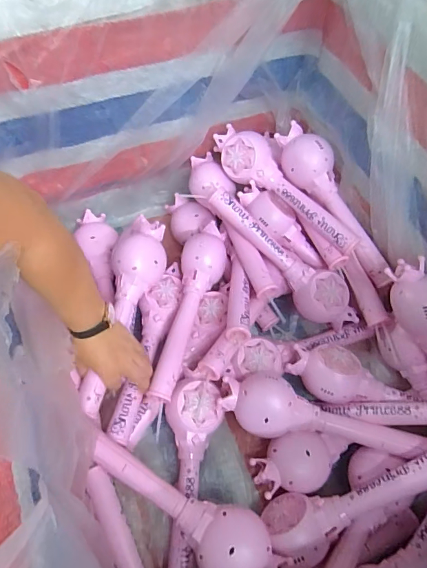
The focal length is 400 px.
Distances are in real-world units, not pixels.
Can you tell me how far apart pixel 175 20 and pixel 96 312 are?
1.338ft

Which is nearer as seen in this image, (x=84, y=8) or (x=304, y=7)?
(x=84, y=8)

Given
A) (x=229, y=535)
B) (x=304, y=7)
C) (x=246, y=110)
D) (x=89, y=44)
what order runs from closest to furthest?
(x=229, y=535) → (x=89, y=44) → (x=304, y=7) → (x=246, y=110)

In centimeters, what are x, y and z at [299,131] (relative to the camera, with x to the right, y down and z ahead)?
(14.5, -25.7, 66.8)

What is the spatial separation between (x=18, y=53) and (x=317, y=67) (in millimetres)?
463

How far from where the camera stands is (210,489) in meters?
0.58

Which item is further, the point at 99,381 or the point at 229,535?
the point at 99,381

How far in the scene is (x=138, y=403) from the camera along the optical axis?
583 millimetres

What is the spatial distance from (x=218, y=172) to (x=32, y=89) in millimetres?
318

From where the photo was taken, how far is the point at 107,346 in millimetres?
531

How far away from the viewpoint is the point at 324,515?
494mm

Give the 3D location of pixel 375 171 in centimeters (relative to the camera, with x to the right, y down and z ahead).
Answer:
(23.9, -16.6, 58.4)

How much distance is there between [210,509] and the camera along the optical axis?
48.2 centimetres

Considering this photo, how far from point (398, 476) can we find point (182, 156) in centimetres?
58.6

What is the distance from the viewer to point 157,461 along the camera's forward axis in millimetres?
589

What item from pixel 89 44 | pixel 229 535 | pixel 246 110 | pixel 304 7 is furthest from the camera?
pixel 246 110

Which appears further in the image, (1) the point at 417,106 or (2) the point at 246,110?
(2) the point at 246,110

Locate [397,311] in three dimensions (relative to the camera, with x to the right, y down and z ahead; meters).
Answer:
(0.269, 0.040, 0.580)

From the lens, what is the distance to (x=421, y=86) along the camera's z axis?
19.24 inches

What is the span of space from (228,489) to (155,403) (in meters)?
0.16

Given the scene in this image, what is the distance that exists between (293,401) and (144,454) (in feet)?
0.77

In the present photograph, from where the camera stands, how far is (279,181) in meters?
0.67

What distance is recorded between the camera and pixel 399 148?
0.54 meters
